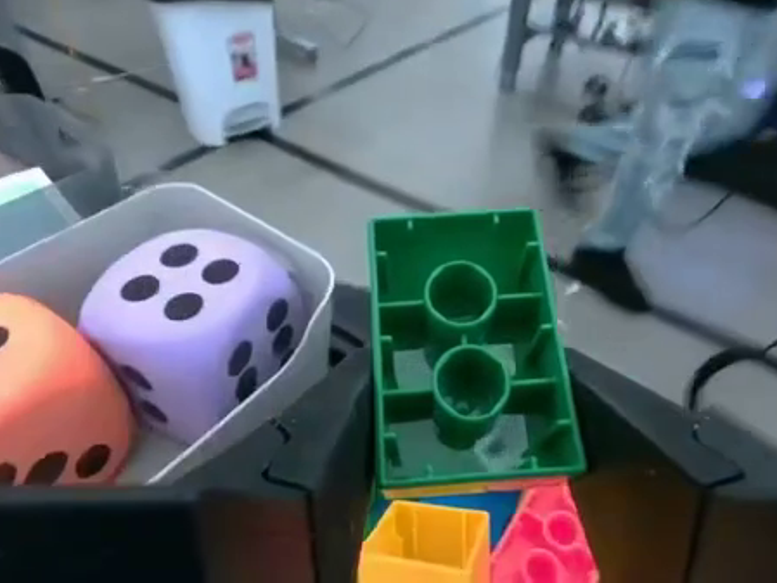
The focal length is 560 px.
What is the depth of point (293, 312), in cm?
28.1
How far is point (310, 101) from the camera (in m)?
2.432
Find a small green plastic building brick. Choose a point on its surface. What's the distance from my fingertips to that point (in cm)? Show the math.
Where the fingertips would meet: pixel (459, 371), depth ≈ 10.9 cm
Small green plastic building brick: pixel (476, 433), depth ≈ 9.3 cm
Forward = object depth - fingertip depth = 9.3 - 10.9 = -1.6 cm
Right of the fingertips ≈ 0.1 cm
Down from the fingertips ≈ 0.8 cm
Straight-line distance = √(forward² + right² + down²) = √((-1.6)² + 0.1² + 0.8²) = 1.8 cm
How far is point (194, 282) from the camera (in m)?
0.256
